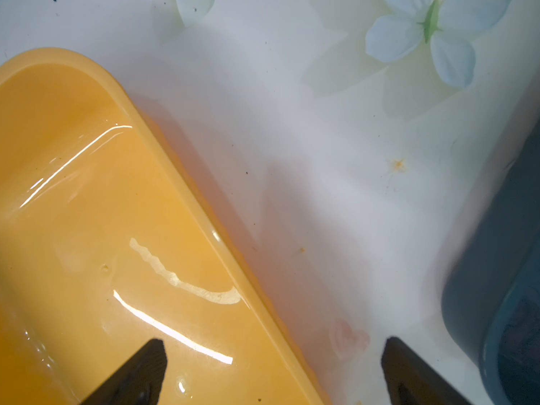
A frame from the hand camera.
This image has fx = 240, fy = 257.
**Question:** Can you tell how far the surface at (414, 215) is from the camera?
(A) 200 mm (B) 61 mm (C) 134 mm (D) 91 mm
**Answer:** A

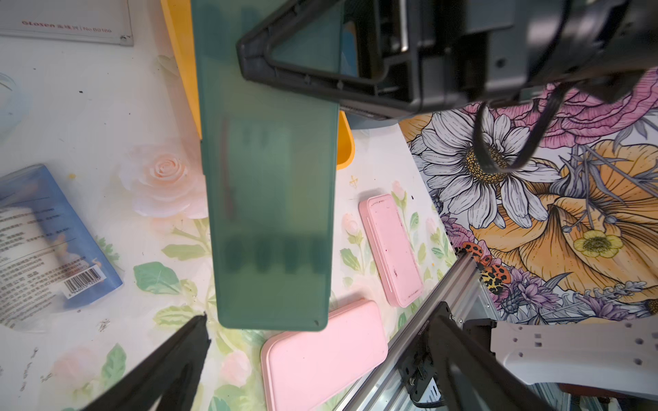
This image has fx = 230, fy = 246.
**Question:** Can you tell how far the surface at (145, 126) is from the camera?
(A) 634 mm (B) 303 mm (C) 438 mm
**Answer:** B

